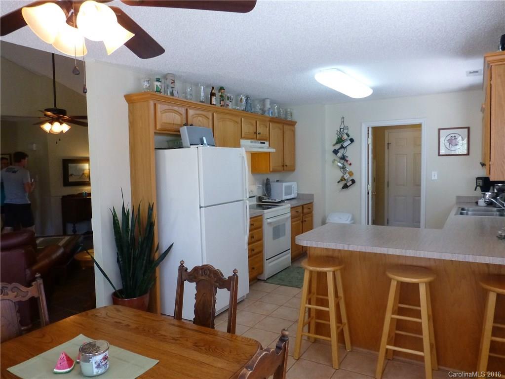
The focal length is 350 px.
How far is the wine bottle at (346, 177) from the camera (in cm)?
543.6
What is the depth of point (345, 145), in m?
5.418
